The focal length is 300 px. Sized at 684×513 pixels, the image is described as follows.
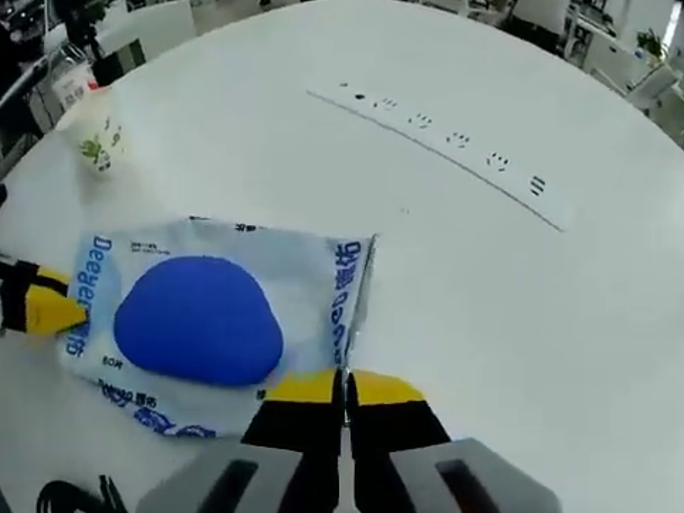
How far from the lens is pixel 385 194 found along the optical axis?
209 millimetres

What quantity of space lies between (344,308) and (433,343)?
2.08 inches

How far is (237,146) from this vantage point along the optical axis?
0.244 m

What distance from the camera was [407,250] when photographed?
185 mm

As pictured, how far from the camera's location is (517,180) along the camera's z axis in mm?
218

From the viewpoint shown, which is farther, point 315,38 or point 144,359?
point 315,38

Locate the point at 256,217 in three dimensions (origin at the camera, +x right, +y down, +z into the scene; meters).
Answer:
(-0.059, -0.027, 0.200)

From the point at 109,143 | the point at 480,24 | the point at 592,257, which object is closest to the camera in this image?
the point at 592,257

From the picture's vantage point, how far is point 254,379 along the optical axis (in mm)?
136

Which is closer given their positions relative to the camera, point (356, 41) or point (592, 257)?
point (592, 257)

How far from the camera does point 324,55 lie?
34.9 centimetres

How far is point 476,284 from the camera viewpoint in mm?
171

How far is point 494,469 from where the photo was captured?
0.049 meters

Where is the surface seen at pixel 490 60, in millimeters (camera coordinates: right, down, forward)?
(241, -316, 367)

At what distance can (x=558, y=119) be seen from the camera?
0.914ft

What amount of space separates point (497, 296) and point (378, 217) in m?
0.093

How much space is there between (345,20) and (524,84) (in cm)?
36.5

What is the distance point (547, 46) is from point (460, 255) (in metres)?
2.293

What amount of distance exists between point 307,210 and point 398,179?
72 millimetres

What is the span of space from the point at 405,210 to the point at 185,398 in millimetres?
182

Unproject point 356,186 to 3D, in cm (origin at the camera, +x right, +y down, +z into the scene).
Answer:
(1.1, -5.1, 21.4)

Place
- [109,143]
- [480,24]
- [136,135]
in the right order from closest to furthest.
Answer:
[109,143] < [136,135] < [480,24]

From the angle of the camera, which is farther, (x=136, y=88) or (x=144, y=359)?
(x=136, y=88)
